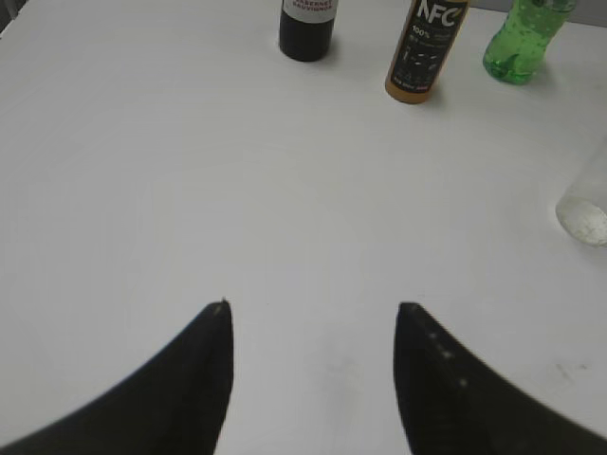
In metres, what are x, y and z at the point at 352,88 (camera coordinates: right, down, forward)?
(0.051, -0.141, 0.525)

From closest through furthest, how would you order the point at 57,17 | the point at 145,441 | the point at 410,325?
the point at 145,441
the point at 410,325
the point at 57,17

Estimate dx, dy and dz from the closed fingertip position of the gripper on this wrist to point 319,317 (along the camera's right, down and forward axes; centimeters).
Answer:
(0.7, 4.7, 23.6)

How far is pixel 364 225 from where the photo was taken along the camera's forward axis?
1.350 feet

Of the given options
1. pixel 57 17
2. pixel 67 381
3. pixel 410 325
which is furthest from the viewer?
pixel 57 17

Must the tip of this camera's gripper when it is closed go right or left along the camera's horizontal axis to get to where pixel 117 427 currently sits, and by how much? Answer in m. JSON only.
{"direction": "left", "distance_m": 0.029}

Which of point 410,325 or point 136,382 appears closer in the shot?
point 136,382

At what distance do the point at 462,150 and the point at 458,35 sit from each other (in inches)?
8.44

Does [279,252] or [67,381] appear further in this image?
[279,252]

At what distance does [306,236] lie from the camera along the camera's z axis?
15.71 inches

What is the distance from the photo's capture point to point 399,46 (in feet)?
1.59

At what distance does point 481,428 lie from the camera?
0.217ft

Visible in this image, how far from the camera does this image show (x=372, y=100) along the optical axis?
1.693 ft

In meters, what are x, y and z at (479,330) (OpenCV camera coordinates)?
(0.133, 0.090, 0.360)

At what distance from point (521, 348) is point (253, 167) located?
0.27 metres

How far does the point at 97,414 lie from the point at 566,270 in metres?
0.41

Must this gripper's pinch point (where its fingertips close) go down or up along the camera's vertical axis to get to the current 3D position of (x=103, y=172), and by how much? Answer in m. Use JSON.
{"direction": "up", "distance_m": 0.070}

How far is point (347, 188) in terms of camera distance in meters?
0.44

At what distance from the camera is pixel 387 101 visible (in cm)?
51.6

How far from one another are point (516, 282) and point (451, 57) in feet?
1.02

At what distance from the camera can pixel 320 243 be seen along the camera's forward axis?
15.60 inches

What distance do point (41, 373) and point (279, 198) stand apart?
0.22 m

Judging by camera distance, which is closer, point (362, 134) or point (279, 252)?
point (279, 252)

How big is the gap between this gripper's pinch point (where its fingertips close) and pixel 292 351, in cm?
22.9

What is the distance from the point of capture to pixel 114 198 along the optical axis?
16.02 inches

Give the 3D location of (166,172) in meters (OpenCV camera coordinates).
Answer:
(-0.129, -0.038, 0.429)
